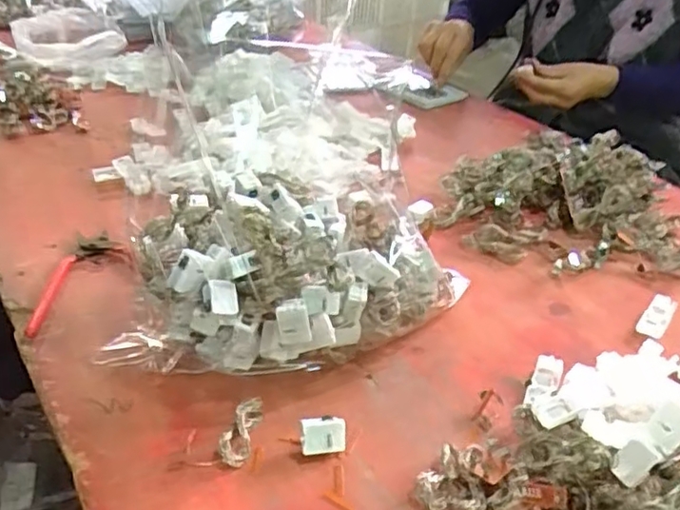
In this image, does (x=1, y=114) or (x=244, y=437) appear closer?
(x=244, y=437)

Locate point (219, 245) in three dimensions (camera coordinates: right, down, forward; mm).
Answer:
(-83, -7, 446)

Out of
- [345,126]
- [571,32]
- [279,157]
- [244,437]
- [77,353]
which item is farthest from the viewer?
[571,32]

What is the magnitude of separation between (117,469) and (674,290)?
497 mm

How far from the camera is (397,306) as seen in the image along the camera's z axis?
47.2cm

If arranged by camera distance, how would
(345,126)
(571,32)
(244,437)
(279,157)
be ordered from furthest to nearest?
(571,32)
(345,126)
(279,157)
(244,437)

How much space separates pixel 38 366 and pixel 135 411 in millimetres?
89

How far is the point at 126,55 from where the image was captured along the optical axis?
42.27 inches

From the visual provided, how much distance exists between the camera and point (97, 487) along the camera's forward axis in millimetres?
377

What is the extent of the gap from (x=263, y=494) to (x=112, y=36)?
90.5cm

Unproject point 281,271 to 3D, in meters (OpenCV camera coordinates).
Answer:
(-0.038, 0.011, 0.422)

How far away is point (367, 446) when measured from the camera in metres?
0.41

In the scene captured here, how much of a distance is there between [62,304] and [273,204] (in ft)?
0.64

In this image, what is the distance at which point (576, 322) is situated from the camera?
0.54m

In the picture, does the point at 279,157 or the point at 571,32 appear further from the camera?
the point at 571,32

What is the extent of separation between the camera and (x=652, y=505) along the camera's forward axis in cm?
33.4

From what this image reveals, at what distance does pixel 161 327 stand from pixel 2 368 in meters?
0.77

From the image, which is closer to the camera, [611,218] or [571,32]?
[611,218]

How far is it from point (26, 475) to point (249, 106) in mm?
539

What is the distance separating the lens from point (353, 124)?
83.1cm

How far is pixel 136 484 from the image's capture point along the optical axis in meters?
0.38

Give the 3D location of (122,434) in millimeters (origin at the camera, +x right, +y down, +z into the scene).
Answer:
(-139, 114, 411)

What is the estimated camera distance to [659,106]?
3.636ft
